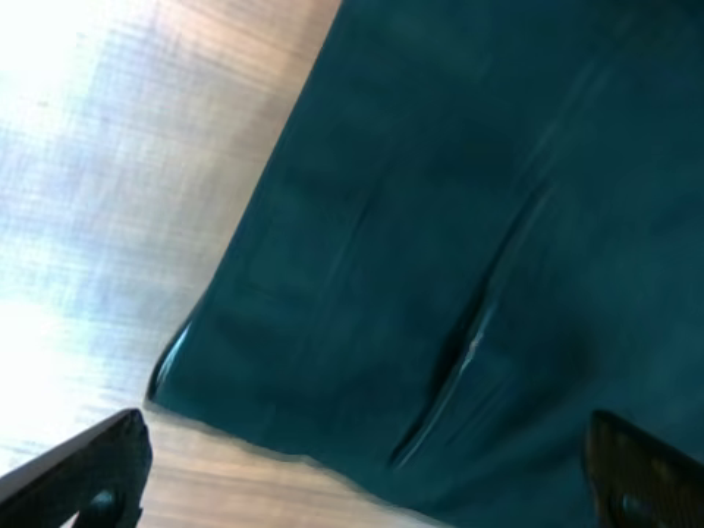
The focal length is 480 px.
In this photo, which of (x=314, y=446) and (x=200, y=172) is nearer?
(x=200, y=172)

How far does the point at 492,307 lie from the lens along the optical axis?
0.20 m

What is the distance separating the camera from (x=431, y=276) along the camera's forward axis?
186mm

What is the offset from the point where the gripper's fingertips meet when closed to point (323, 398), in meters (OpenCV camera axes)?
(-0.014, 0.021, 0.099)

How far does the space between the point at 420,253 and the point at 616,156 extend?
9.2cm

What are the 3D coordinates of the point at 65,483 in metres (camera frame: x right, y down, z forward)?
(-0.043, 0.033, 0.072)

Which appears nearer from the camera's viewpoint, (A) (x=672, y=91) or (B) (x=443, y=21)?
(B) (x=443, y=21)

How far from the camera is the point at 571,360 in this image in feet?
0.70

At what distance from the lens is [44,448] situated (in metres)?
0.18

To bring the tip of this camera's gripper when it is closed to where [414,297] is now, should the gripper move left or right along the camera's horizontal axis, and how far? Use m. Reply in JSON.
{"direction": "right", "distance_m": 0.022}

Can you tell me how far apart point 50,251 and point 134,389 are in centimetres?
5.7

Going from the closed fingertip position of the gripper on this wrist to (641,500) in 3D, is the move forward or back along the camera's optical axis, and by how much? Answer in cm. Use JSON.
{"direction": "back", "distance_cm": 2.0}

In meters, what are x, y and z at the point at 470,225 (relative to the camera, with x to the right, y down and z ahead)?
(0.046, -0.015, 0.184)

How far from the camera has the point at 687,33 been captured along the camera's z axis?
178 millimetres

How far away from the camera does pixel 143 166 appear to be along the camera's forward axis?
0.516ft

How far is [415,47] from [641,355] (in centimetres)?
17.8

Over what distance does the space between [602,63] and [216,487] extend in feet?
0.74

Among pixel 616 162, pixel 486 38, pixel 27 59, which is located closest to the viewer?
pixel 27 59

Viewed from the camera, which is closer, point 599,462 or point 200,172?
point 599,462

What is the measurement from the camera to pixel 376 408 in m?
0.20

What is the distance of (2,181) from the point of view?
0.15m

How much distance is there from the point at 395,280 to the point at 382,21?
9.2cm

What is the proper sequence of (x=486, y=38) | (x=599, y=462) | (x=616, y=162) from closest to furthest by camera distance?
1. (x=599, y=462)
2. (x=486, y=38)
3. (x=616, y=162)

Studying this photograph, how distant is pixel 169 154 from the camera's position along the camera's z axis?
0.518 feet

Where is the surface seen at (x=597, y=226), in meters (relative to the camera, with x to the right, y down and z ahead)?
(0.105, -0.016, 0.198)

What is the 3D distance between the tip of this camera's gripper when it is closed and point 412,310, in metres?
0.10

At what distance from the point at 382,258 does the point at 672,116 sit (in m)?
0.14
